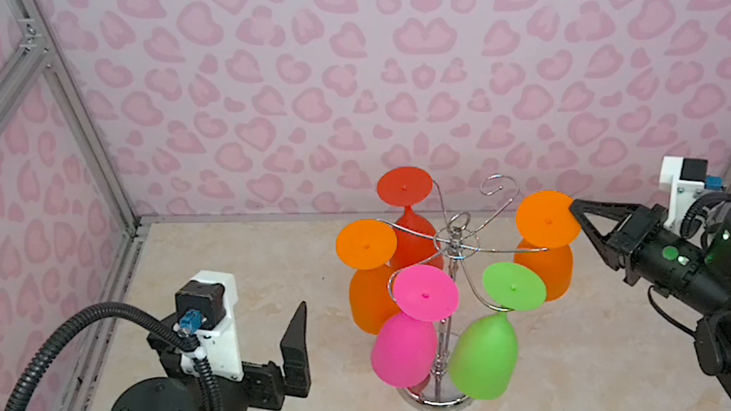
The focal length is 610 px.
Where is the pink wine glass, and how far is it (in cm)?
(425, 296), 68.9 cm
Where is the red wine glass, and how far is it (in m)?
(407, 187), 0.815 m
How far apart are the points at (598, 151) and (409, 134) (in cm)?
36.0
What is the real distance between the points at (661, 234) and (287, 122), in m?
0.692
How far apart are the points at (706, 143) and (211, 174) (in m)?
0.940
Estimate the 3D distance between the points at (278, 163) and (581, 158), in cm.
57.9
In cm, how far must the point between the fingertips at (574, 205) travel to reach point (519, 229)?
7.2
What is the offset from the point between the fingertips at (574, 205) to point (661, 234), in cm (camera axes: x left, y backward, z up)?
-7.1, 7.0, -3.7
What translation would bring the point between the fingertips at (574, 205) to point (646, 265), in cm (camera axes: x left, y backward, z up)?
-5.5, 7.0, -7.1
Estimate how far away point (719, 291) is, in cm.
60.1
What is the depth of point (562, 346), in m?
1.038
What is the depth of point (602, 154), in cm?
116.1
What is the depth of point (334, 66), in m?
1.017
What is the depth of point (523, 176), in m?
1.195
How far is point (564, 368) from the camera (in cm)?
101.4
